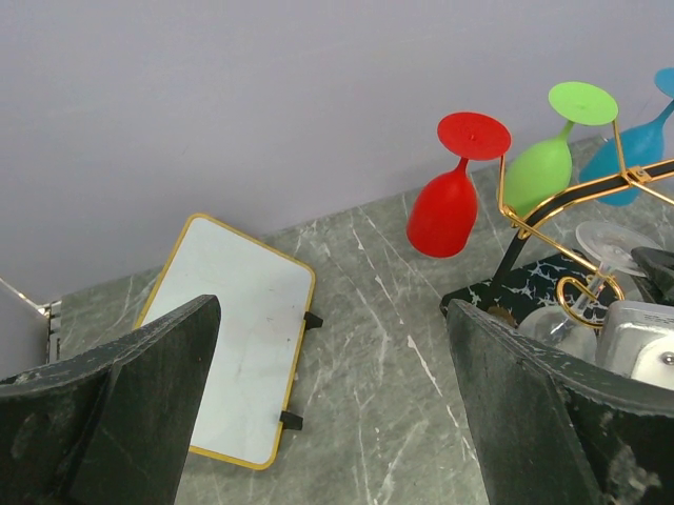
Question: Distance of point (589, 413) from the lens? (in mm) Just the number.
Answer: 67

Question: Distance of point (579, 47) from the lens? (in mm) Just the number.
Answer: 673

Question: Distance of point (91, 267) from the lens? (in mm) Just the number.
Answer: 660

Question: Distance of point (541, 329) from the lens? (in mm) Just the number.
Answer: 386

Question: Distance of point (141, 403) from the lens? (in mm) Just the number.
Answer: 90

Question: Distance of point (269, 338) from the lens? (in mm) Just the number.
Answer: 567

